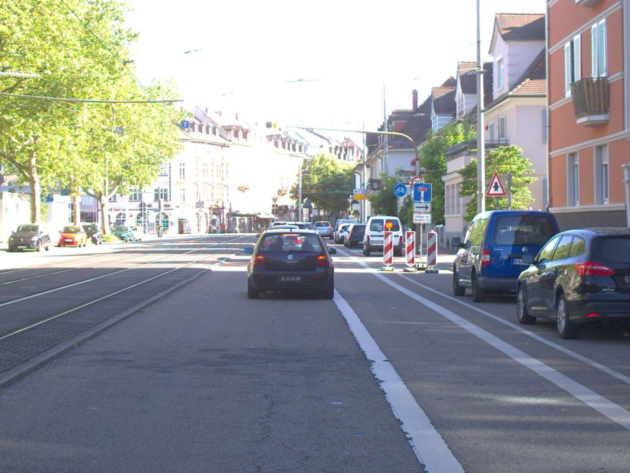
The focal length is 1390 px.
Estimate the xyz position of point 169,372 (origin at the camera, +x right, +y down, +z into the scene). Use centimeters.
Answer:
(-147, 137, 1404)

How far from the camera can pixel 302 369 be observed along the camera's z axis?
565 inches

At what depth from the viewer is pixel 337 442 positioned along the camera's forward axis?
9.74 meters

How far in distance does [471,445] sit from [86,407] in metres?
3.40

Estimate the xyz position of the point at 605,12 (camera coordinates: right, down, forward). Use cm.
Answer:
(758, -580, 3638)

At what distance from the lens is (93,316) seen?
20290 millimetres

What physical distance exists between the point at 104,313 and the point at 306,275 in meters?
5.81

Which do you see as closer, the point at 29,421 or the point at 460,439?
the point at 460,439

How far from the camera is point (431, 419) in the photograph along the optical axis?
35.7ft

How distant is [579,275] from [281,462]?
32.2 ft

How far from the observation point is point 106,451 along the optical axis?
9197mm

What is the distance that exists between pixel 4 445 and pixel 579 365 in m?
7.86

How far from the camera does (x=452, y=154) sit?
77.7m

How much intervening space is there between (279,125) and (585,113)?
915 inches

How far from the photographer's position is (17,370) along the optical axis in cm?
1331

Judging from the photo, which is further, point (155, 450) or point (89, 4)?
point (89, 4)

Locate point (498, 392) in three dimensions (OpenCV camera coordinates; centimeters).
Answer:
(170, 143, 1289)

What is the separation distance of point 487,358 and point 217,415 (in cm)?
575

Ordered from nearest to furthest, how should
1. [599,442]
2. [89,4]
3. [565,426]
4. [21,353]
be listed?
[599,442] < [565,426] < [21,353] < [89,4]

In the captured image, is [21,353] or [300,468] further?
[21,353]

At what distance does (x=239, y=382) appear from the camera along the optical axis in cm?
1323

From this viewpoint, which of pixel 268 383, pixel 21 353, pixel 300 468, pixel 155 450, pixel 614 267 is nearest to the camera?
pixel 300 468

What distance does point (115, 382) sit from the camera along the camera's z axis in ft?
43.0
